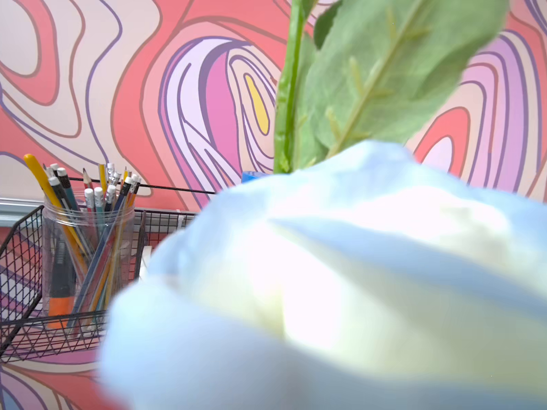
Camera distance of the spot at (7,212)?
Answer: 30.1 cm
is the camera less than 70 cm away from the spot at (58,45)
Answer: yes
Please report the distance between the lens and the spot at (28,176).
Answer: 31.8 cm
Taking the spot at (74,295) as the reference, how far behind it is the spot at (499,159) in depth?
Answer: 7.1 cm
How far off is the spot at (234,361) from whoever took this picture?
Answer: 4.8 cm
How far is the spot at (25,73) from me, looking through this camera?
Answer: 29.5 cm
